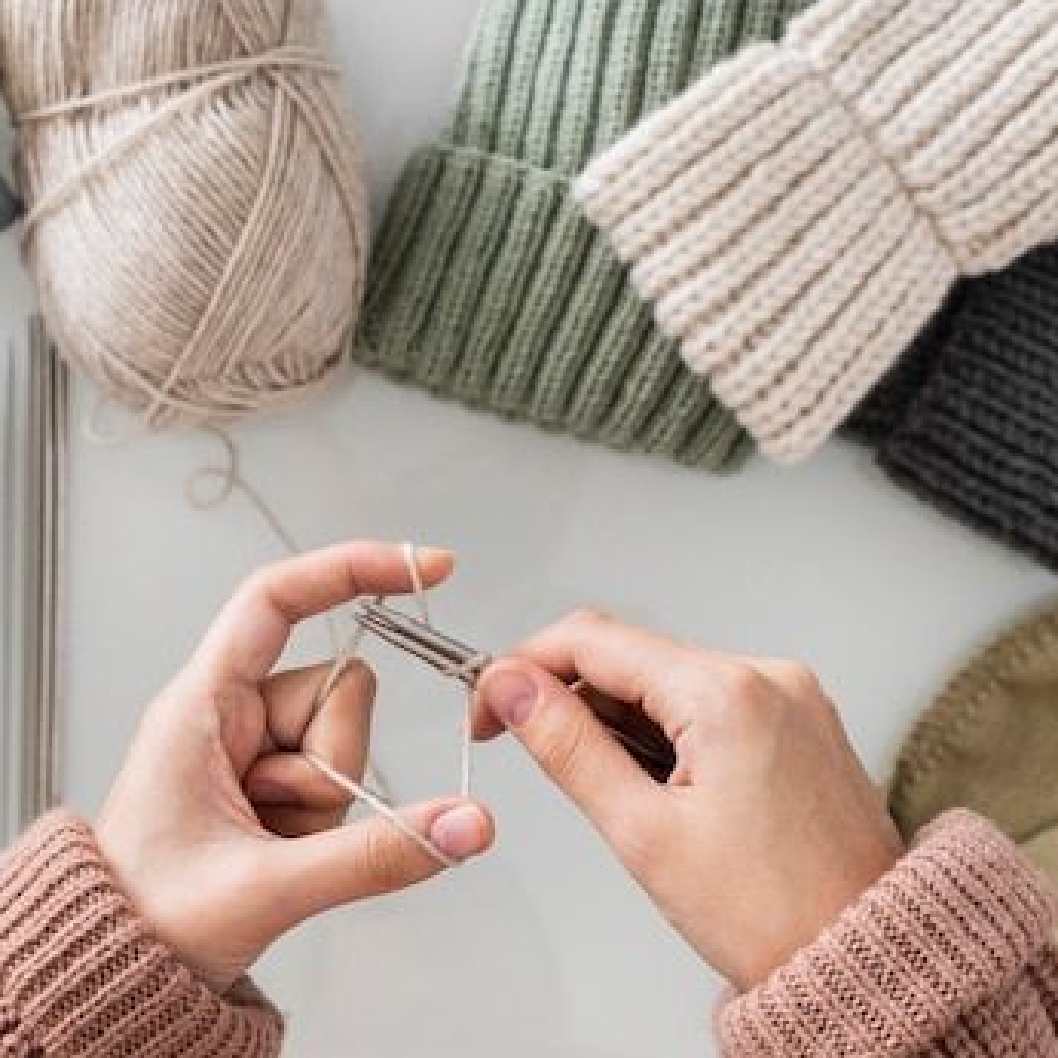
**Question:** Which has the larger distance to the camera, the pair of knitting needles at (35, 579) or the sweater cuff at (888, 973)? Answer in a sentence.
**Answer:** When the pair of knitting needles at (35, 579) and the sweater cuff at (888, 973) are compared by camera distance, the farther is the pair of knitting needles.

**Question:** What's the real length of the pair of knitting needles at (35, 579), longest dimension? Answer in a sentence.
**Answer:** The span of the pair of knitting needles at (35, 579) along its longest direction is 0.190 m.

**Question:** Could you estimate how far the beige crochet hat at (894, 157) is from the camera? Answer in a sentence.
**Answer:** The camera is separated from the beige crochet hat at (894, 157) by 0.994 m.

